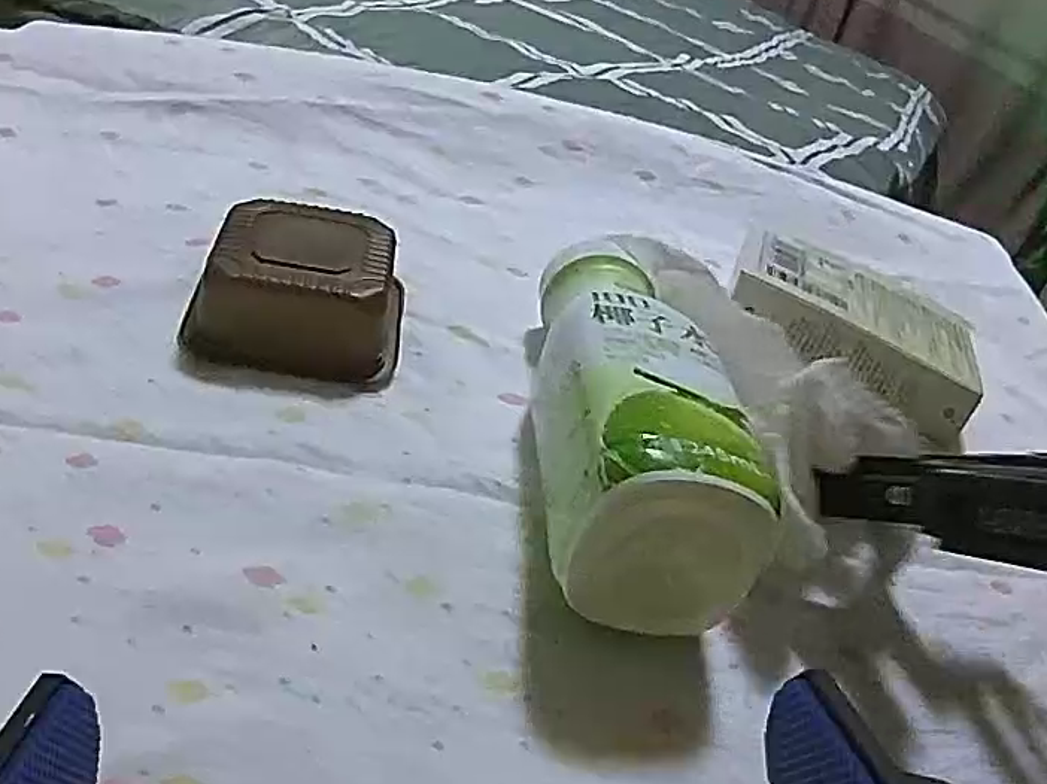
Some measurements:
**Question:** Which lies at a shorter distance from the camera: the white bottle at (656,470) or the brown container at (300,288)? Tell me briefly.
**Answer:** Should be the white bottle.

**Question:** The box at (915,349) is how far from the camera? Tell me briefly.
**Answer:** Close to 33.8 cm.

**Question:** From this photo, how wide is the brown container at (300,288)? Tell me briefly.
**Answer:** Just about 6.3 cm.

